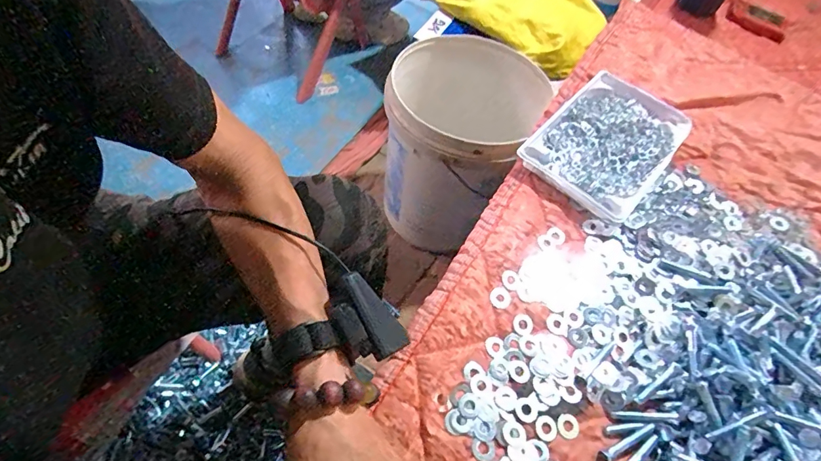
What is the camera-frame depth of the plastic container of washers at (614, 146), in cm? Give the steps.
Edge pixels: (641, 89), (566, 195)
Real span across the view: about 17.8 cm
Apparent span = sqrt((641 - 566)^2 + (195 - 89)^2) = 130 px
Focal length: about 450 px
Distance from the camera = focal length * real span / apparent span = 450 * 17.8 / 130 = 61.6 cm
